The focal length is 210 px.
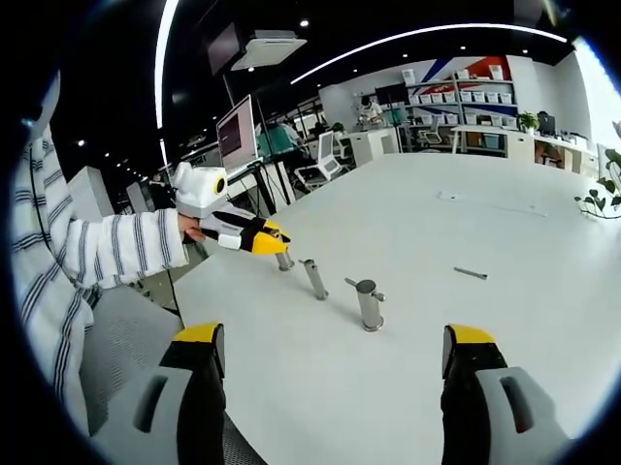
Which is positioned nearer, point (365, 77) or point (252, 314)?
point (252, 314)

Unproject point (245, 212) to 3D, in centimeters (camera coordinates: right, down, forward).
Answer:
(-13.0, -4.2, 32.4)

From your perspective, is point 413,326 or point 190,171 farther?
point 190,171

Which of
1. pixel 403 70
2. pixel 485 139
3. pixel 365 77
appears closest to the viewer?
pixel 485 139

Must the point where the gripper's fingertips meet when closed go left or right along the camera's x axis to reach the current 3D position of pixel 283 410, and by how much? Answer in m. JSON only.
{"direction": "left", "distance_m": 0.044}

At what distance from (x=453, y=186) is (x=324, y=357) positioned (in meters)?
0.541

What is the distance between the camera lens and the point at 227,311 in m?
0.301

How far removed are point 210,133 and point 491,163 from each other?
561.1cm

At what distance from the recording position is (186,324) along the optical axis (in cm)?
29.1

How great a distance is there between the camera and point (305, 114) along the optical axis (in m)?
5.116

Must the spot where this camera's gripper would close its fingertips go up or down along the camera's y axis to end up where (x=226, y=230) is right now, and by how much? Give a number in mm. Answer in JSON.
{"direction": "up", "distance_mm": 73}

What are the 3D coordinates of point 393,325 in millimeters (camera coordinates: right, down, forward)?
(79, 100, 210)

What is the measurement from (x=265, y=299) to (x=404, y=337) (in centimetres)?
21.3

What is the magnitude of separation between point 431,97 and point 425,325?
5.418m

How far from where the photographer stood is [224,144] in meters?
0.780

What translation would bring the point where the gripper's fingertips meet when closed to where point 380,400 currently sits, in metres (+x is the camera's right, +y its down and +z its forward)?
(0.048, 0.086, 0.014)

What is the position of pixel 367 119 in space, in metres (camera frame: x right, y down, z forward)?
(0.956, -2.604, 3.930)

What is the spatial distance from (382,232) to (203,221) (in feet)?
1.016

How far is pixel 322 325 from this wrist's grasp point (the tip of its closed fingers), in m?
0.123

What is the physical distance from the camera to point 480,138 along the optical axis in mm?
3080

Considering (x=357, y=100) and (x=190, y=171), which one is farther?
(x=357, y=100)

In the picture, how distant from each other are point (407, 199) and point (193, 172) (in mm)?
466

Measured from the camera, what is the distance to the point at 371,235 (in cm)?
38.7

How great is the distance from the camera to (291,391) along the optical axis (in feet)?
0.550

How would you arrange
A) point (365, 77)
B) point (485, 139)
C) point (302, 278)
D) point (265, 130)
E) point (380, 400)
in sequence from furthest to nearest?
point (365, 77) → point (485, 139) → point (265, 130) → point (302, 278) → point (380, 400)

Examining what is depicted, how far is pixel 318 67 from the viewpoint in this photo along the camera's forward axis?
3564mm

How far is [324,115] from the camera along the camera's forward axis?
5245mm
